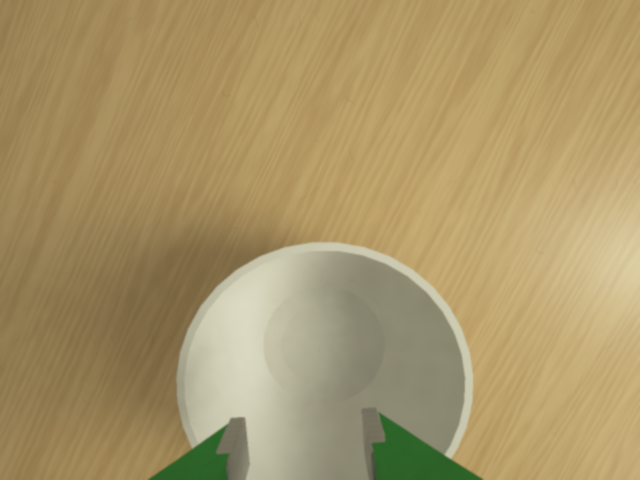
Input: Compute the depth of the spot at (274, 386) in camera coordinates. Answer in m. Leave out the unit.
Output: 0.174
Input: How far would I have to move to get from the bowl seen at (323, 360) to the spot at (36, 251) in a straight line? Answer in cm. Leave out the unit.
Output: 15.5
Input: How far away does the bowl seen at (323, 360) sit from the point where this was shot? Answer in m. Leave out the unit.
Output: 0.175
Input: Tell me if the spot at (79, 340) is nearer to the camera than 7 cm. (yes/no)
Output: no
